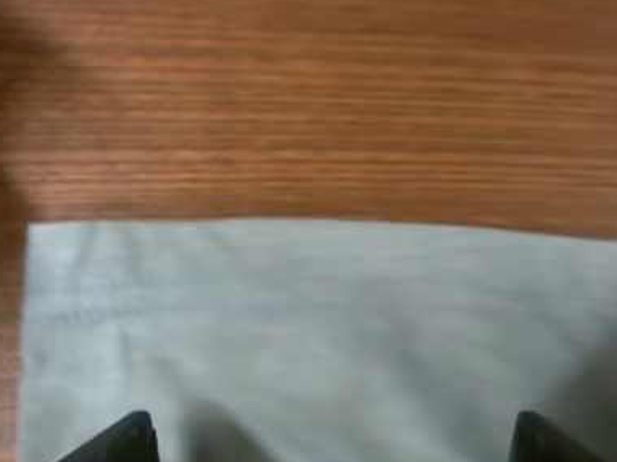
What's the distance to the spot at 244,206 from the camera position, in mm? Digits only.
133

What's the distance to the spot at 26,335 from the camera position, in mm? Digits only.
121

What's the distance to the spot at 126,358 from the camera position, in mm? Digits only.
121

